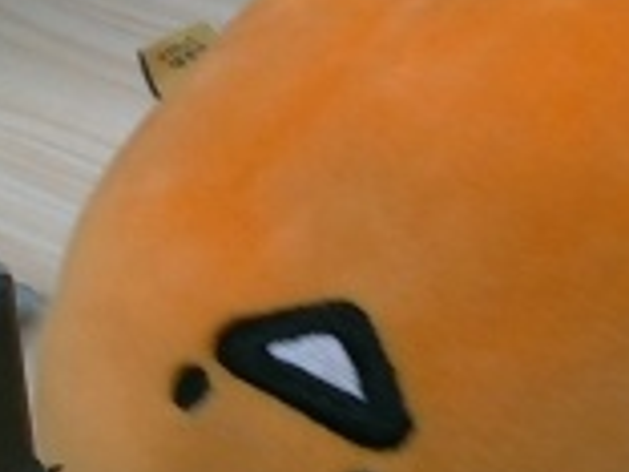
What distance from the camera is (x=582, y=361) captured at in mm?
102

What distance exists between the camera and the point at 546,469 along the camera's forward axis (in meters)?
0.100

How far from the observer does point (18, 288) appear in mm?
235

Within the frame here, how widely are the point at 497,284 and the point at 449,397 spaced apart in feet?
0.048

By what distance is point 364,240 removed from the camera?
0.352 ft

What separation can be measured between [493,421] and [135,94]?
188 millimetres

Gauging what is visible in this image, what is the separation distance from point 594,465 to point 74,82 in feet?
0.695

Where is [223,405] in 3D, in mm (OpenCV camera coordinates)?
(-11, 21, 108)

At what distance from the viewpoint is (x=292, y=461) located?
104mm

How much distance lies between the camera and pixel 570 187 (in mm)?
104

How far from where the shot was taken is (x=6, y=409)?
81 mm

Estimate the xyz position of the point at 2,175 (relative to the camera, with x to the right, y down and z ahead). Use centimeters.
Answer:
(-8.9, -1.7, 25.8)

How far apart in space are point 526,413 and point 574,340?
1.0 cm

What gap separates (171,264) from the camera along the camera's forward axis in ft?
0.375

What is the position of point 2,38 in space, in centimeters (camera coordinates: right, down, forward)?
(-9.8, -6.3, 28.5)

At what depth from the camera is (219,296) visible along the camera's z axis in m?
0.110
